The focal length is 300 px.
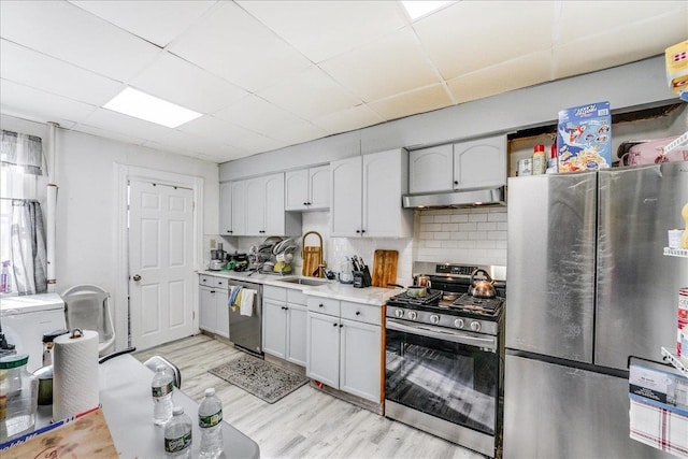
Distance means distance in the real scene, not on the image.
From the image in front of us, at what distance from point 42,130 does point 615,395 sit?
16.5 feet

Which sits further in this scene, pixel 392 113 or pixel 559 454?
pixel 392 113

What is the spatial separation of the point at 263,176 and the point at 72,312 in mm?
2518

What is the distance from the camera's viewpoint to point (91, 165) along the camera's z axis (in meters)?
3.33

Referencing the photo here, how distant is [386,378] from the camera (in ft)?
7.78

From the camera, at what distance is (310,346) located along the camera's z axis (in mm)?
2844

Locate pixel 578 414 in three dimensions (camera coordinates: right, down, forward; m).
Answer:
(1.30, 1.03, 1.65)

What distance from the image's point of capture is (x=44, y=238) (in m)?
2.97

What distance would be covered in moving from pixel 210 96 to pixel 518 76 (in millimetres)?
2305

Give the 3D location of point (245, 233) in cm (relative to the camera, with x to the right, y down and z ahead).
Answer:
(-140, 6, 422)

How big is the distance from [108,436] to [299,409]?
1.95 m

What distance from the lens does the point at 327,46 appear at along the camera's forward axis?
1.76m

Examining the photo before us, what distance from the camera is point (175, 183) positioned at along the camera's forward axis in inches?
160

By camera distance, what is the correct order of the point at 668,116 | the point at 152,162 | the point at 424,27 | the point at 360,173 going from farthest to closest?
1. the point at 152,162
2. the point at 360,173
3. the point at 668,116
4. the point at 424,27

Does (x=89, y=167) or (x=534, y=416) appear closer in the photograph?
(x=534, y=416)

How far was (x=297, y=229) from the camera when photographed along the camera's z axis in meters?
3.90

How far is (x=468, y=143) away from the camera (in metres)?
2.49

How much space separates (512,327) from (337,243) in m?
2.13

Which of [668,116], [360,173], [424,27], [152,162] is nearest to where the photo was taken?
[424,27]

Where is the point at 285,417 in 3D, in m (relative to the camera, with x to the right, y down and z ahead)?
(-0.47, 1.50, 2.38)

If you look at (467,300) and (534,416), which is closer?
(534,416)

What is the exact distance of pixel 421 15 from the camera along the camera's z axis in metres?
1.51

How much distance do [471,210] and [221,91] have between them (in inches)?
91.3
